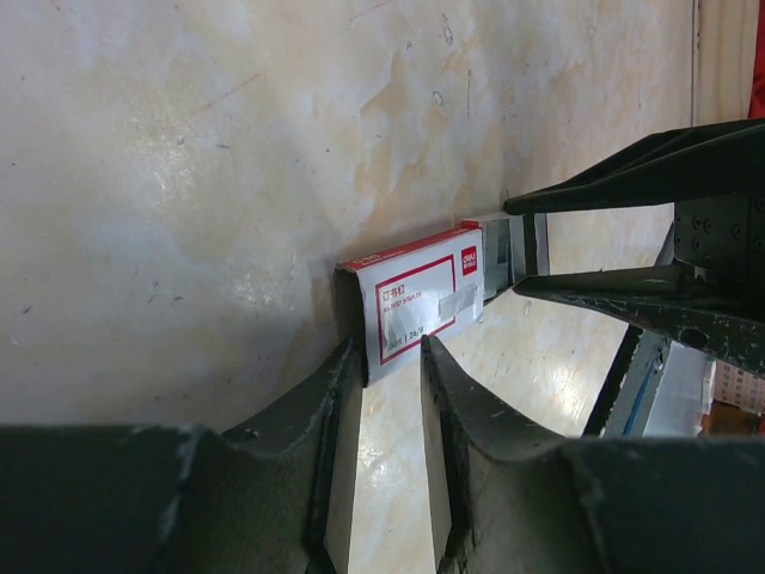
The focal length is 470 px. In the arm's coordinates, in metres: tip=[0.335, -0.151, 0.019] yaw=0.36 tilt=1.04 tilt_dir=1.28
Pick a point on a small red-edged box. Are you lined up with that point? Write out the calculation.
Small red-edged box: pixel (402, 293)
Spot straight below the gripper: (390, 347)
Offset right in the image ≈ 0.004 m
Offset up in the image ≈ 0.017 m
Image right, in the arm's axes = (cos(yaw), sin(yaw)) = (cos(0.36), sin(0.36)) = (0.936, 0.352)
Image up, in the arm's axes = (-sin(yaw), cos(yaw)) = (-0.352, 0.936)
Move = offset right × image right + offset up × image up = 0.004 × (0.936, 0.352) + 0.017 × (-0.352, 0.936) = (-0.002, 0.017) m
Goal = tip + move = (0.335, -0.151) + (-0.002, 0.017) = (0.333, -0.134) m
Length of the move = √((-0.002)² + 0.017²) = 0.017 m
Lined up (within 0.02 m)? 0.017 < 0.02, so yes
